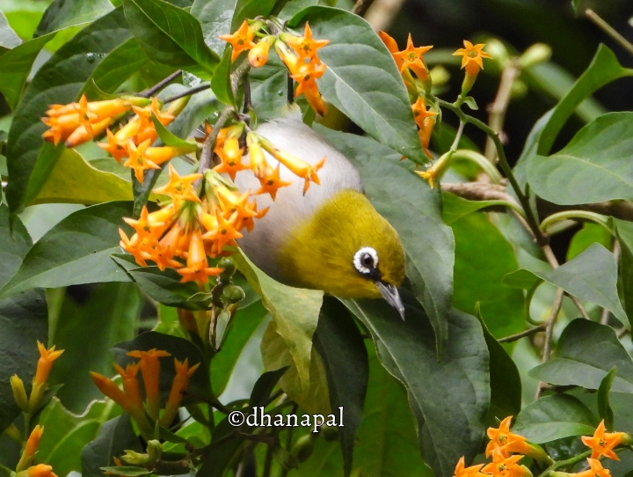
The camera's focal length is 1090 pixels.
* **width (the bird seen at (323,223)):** 3.1 cm
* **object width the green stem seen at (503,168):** 0.2 cm
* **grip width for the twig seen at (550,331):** 0.2 cm
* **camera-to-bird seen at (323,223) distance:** 26.8 cm
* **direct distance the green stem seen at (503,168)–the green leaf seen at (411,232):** 5.1 cm
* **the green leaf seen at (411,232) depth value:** 26.7 cm
